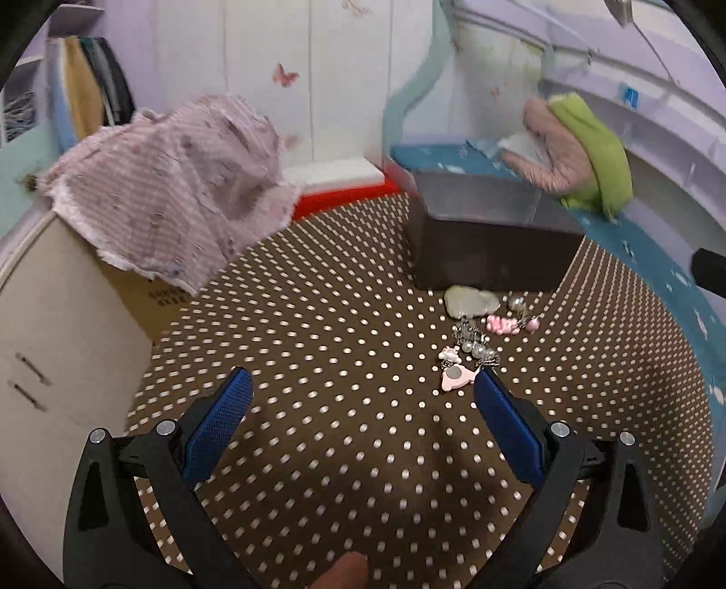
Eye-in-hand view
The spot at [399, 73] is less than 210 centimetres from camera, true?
Yes.
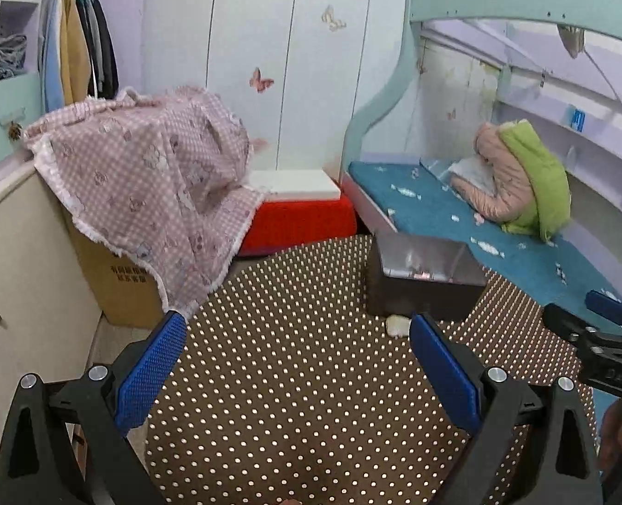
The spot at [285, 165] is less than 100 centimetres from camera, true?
No.
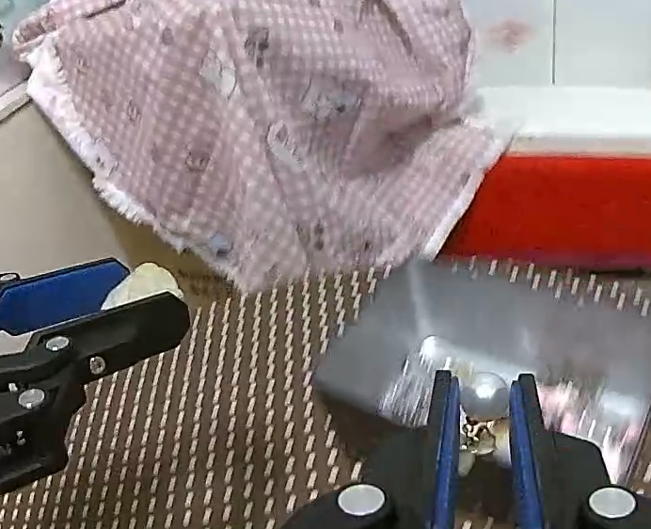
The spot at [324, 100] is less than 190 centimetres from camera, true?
Yes.
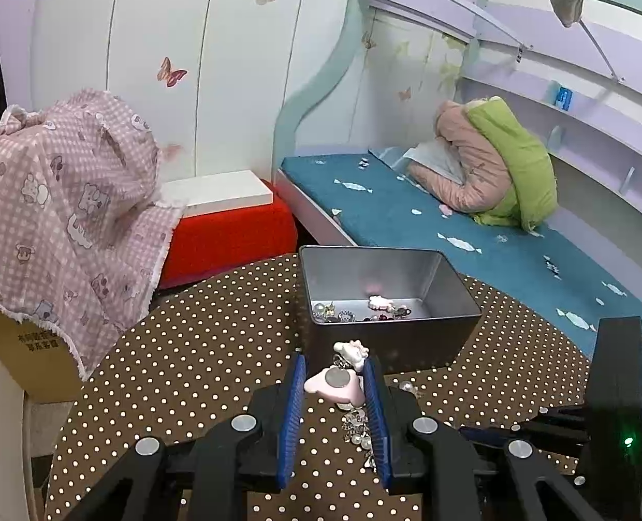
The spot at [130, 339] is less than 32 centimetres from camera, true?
Yes.
